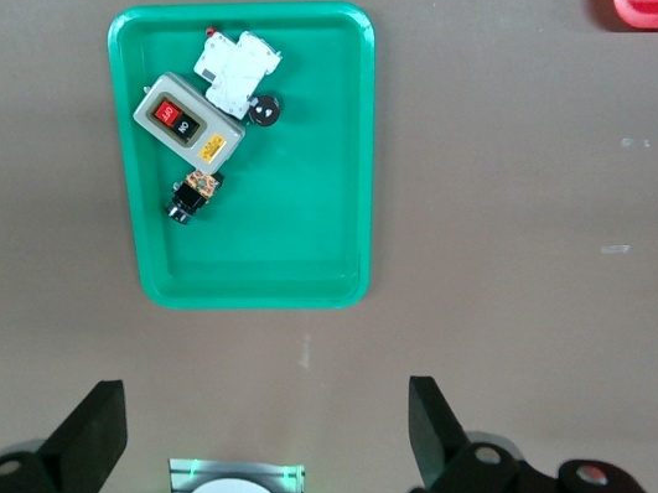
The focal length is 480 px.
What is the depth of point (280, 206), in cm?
54.9
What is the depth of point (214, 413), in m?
0.652
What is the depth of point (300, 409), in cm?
64.5
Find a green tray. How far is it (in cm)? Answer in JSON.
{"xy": [280, 240], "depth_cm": 56.3}
